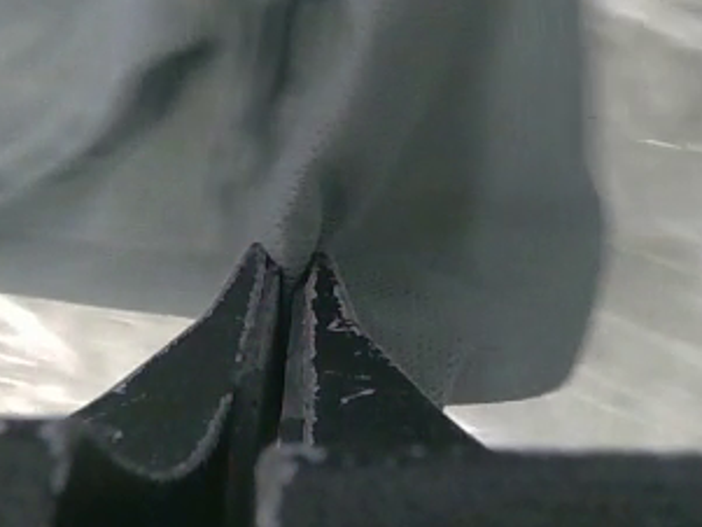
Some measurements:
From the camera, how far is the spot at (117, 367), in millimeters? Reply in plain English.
Relative to the camera, the spot at (117, 367) sits at a depth of 268 mm.
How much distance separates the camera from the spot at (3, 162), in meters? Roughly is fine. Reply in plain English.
From the lens, the spot at (3, 162) is about 0.26 m away.
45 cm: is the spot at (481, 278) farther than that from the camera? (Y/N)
N
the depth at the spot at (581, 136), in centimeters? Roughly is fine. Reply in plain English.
Measured from the camera, the spot at (581, 136) is 23 cm away.
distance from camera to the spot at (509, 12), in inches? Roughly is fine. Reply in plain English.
The estimated depth of the spot at (509, 12) from the camera is 8 in.
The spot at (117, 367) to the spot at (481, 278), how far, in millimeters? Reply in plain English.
The real-world distance between the spot at (117, 367) and the spot at (481, 278) is approximately 114 mm.
